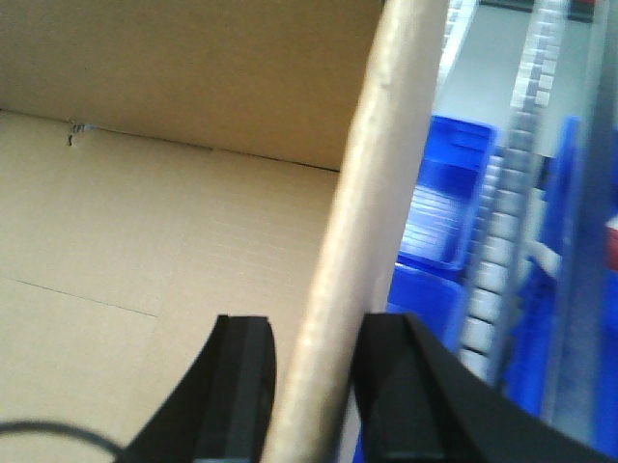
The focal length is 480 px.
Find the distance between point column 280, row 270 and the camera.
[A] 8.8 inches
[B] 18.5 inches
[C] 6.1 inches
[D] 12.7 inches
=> [D]
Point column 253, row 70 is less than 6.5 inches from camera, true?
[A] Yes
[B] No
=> [B]
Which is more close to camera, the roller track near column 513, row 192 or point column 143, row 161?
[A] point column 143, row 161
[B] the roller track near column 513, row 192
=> [A]
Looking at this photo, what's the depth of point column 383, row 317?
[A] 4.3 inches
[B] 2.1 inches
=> [A]
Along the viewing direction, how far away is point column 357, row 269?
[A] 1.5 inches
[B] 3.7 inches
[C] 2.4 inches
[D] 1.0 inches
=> [B]
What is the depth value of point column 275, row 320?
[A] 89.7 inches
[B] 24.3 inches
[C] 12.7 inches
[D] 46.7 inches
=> [C]
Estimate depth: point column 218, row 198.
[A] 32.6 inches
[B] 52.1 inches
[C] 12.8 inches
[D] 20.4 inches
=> [C]
